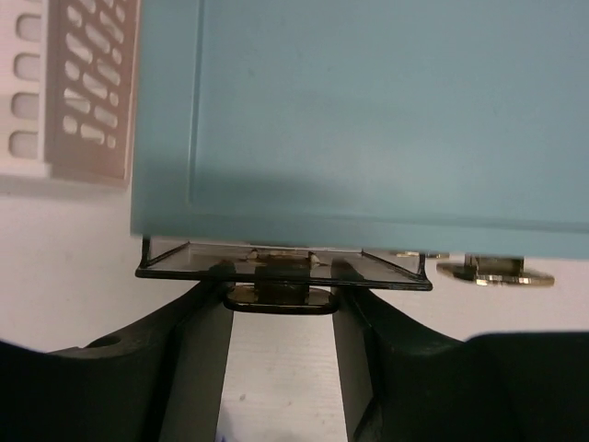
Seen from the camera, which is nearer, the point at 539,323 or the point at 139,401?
the point at 139,401

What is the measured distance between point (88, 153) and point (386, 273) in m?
0.155

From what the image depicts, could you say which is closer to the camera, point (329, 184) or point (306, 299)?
point (329, 184)

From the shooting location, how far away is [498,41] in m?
0.099

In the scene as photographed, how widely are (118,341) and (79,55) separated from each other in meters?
0.149

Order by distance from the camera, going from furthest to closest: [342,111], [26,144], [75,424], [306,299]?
[26,144]
[306,299]
[342,111]
[75,424]

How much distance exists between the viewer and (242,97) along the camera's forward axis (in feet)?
0.303

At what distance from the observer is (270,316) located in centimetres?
24.4

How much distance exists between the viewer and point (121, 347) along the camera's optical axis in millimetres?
67

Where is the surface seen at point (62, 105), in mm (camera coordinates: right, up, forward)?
(-100, 50, 153)

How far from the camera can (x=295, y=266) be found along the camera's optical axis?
0.115 meters

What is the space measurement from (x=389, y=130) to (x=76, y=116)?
0.145 m

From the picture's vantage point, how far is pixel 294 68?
0.307ft

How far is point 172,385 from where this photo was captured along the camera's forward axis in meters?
0.075

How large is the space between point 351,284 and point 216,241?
0.138 ft

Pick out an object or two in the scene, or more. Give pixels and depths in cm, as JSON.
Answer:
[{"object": "brass drawer handle", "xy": [281, 296], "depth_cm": 11.6}]

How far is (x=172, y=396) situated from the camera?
0.075 metres

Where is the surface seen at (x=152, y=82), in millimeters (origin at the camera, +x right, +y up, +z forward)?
(-36, 35, 89)
